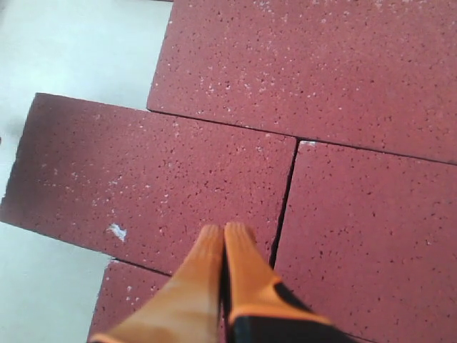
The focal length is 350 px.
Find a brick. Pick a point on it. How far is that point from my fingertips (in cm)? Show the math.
Where the fingertips would meet: at (226, 249), depth ≈ 12.0 cm
Brick: at (102, 171), depth ≈ 29.4 cm
Ahead = object depth - fingertip depth = 29.4 - 12.0 = 17.4 cm
Right of the fingertips ≈ -10.4 cm
Down from the fingertips ≈ -1.9 cm
Distance = √(ahead² + right² + down²) = √(17.4² + (-10.4)² + (-1.9)²) = 20.4 cm
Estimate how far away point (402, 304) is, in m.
0.221
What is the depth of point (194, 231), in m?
0.265
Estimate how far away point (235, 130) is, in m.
0.270
